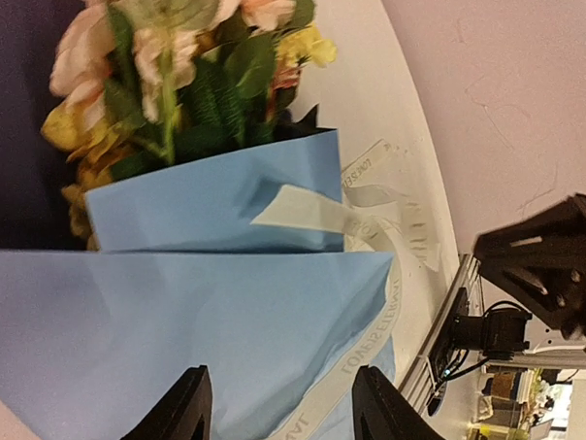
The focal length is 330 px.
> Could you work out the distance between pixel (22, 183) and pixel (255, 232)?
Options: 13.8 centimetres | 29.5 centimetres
13.8 centimetres
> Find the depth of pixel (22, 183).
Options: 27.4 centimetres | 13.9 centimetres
13.9 centimetres
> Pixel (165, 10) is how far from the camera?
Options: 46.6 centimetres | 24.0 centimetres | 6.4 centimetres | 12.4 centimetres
12.4 centimetres
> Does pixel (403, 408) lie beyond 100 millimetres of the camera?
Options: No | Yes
No
